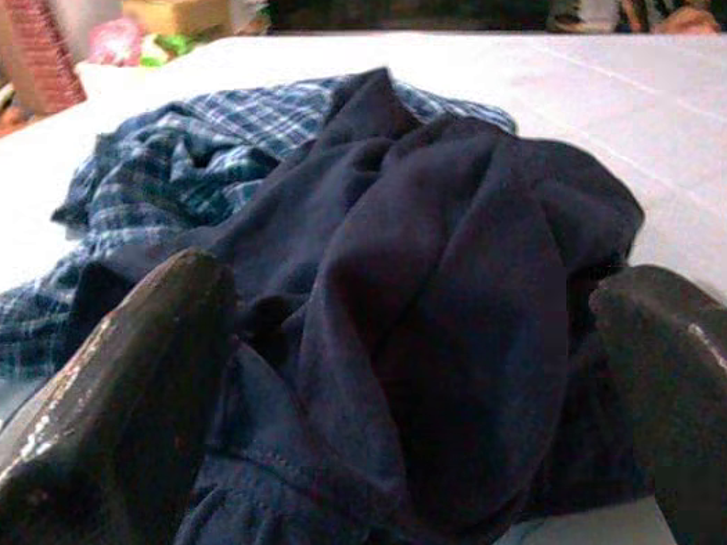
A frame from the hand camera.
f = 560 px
(1) The spot at pixel (405, 97) or the spot at pixel (414, 331), farther from camera?
Solution: spot at pixel (405, 97)
(2) camera to the spot at pixel (105, 536) distance pls
[cm] Digits only.
Solution: 6.2
(3) Say how far the spot at pixel (405, 97) is from the spot at pixel (207, 412). [cm] Digits only.
Solution: 27.4
(4) Which object, the spot at pixel (670, 162) or the spot at pixel (344, 234), has more distance to the camera?
Solution: spot at pixel (670, 162)
